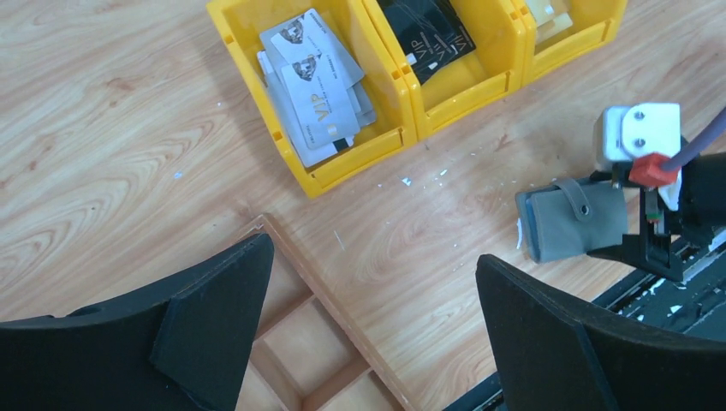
In a top-bottom mirrored copy of this photo, which side shows the yellow bin at (243, 17), right or left? Left.
If you swept your gaze across the photo from one side edge to the other, which edge, right or left, should you start from to reach the card holder at (573, 211) as early as possible? Right.
